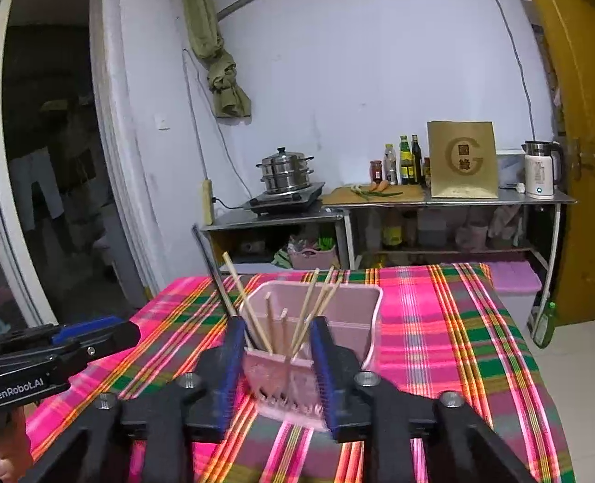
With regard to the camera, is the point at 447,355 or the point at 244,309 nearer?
the point at 244,309

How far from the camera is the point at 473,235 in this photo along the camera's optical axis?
128.3 cm

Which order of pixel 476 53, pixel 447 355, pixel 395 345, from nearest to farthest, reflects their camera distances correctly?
pixel 447 355 → pixel 395 345 → pixel 476 53

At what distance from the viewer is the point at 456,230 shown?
1.353m

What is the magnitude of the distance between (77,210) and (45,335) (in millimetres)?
3078

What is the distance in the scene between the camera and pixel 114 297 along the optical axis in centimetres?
224.5

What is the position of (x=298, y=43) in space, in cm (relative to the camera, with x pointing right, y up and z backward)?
(2.7, 115.4, -136.9)

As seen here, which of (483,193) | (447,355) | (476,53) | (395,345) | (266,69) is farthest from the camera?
(266,69)

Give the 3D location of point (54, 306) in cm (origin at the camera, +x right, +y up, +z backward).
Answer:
(-245.5, -63.6, -205.6)

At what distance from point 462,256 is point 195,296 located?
4.266 feet

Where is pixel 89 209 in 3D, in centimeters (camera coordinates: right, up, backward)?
(-223.0, 38.0, -246.0)

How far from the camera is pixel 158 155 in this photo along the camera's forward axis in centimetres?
116.1

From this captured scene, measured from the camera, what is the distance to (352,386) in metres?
0.077

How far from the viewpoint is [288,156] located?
1.343 metres

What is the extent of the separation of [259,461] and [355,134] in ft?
5.022

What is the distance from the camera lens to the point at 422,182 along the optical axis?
1374 mm

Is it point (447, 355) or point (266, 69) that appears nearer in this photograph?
point (447, 355)

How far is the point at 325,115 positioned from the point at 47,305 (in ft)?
5.299

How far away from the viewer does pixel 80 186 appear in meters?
2.342

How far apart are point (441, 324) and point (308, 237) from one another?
0.958 meters

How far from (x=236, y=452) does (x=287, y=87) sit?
1.686 m

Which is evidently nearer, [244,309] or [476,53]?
[244,309]

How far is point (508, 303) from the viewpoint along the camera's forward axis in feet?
3.353
